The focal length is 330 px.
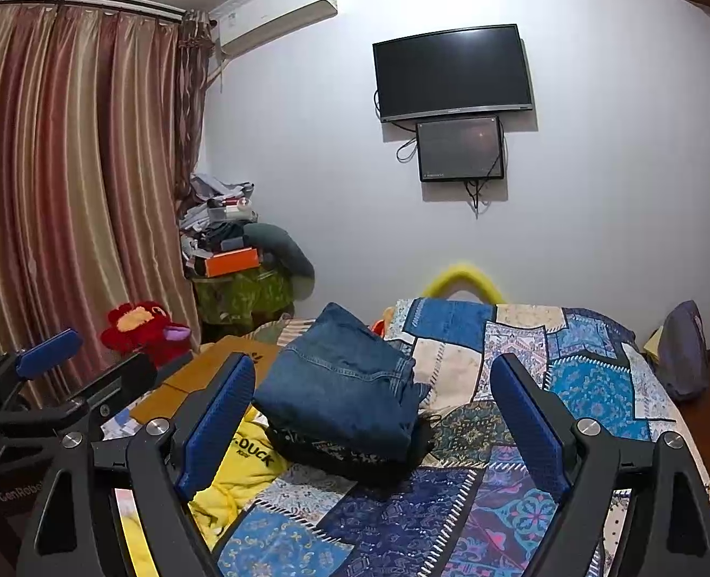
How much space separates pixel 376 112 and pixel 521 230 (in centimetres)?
91.5

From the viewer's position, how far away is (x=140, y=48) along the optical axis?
4.468ft

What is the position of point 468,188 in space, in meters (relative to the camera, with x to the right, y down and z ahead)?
(0.528, -0.461, 1.441)

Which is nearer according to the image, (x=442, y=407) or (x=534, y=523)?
(x=534, y=523)

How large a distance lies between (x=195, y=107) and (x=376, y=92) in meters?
1.265

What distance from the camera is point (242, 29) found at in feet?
5.063

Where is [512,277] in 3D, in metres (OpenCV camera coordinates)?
(0.753, -0.045, 1.474)

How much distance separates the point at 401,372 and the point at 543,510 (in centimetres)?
31.2

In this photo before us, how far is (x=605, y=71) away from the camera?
3.162 feet

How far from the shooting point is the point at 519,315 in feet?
2.823

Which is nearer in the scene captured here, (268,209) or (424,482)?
(424,482)

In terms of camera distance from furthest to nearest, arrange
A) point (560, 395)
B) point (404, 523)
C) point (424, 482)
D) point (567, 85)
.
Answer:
point (567, 85) → point (560, 395) → point (424, 482) → point (404, 523)

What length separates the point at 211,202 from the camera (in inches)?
71.06

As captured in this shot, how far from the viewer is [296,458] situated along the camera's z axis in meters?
0.525

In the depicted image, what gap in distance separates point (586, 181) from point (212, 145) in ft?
7.401

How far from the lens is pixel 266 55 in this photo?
1666mm

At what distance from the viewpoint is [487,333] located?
2.662 ft

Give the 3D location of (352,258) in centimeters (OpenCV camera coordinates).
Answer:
(-1.4, -16.2, 180.6)

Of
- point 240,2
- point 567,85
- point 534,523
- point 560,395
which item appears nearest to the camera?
point 534,523

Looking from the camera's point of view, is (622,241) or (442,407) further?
(622,241)

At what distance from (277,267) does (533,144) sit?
57.74 inches

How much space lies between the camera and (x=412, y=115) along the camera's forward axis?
1.381 metres

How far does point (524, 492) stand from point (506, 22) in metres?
1.776
